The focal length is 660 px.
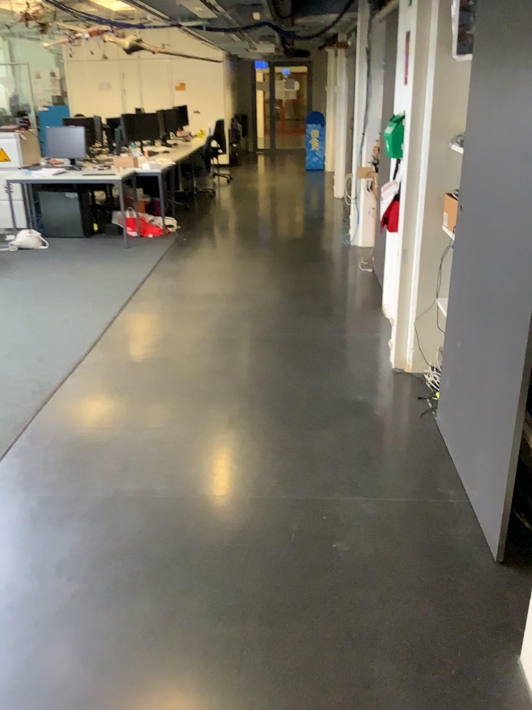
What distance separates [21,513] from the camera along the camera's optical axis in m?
2.58

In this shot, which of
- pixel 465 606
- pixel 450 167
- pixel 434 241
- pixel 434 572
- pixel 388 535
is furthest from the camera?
pixel 434 241

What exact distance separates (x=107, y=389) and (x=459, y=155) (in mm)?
2178

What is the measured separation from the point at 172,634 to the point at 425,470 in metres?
1.31

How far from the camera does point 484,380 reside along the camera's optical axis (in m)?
2.31

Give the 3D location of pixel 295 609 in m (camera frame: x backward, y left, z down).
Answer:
(-2.11, -0.10, 0.81)

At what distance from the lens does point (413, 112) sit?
3393mm

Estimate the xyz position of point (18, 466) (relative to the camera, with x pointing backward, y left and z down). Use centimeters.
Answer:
(-289, 109, 49)

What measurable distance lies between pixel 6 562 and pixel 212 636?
0.83 meters

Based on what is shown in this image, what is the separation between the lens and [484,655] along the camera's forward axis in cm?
192

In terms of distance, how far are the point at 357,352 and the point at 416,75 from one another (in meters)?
1.60

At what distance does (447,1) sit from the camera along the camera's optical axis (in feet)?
9.33

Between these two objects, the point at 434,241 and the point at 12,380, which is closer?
the point at 434,241

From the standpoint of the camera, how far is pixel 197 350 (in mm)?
4177

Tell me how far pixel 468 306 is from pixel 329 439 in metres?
0.92

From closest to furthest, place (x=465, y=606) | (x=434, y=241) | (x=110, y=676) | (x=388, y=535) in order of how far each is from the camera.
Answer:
(x=110, y=676) → (x=465, y=606) → (x=388, y=535) → (x=434, y=241)

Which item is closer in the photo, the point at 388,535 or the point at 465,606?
the point at 465,606

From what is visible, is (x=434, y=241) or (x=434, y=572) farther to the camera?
(x=434, y=241)

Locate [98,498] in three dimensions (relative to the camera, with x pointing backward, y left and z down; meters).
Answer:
(-2.68, 0.68, 0.58)

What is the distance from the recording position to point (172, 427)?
10.7 ft

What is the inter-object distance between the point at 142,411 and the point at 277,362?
0.94 m

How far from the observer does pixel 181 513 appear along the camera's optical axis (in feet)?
8.47

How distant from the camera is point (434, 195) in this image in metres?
3.16
